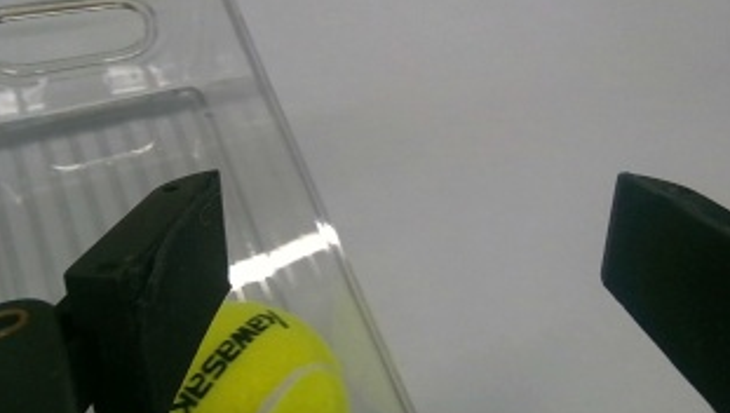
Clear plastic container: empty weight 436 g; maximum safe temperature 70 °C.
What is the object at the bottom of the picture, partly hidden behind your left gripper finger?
It is a tennis ball.

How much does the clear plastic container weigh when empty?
The clear plastic container weighs 436 g when empty.

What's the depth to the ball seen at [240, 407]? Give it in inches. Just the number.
5.1

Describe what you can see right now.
I see a yellow-green ball with black lettering by a clear plastic container on a pale surface, with my two dark gripper fingers on either side of the view.

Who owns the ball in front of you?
I can't tell who owns the ball from this picture.

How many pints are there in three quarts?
Six pints.

